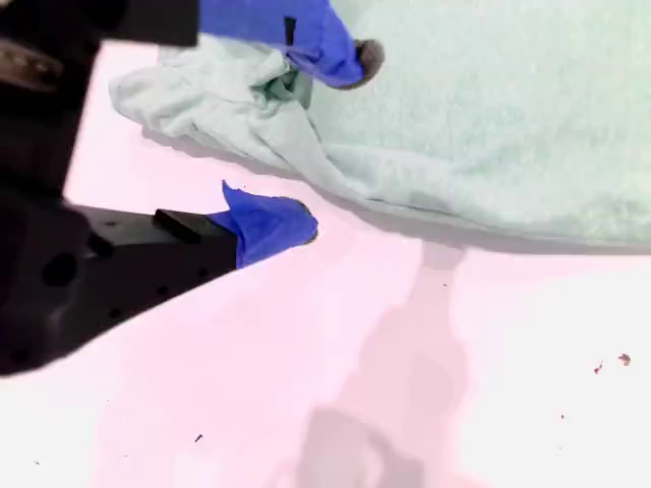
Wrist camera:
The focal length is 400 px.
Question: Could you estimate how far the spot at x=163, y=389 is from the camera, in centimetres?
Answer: 21.0 centimetres.

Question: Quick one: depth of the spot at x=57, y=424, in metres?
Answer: 0.256 metres.

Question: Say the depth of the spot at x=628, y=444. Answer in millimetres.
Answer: 103 millimetres.

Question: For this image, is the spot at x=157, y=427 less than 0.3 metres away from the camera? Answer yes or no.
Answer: Yes.

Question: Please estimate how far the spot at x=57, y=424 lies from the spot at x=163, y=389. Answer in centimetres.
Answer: 10.6 centimetres.

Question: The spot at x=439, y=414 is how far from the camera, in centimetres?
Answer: 13.0 centimetres.

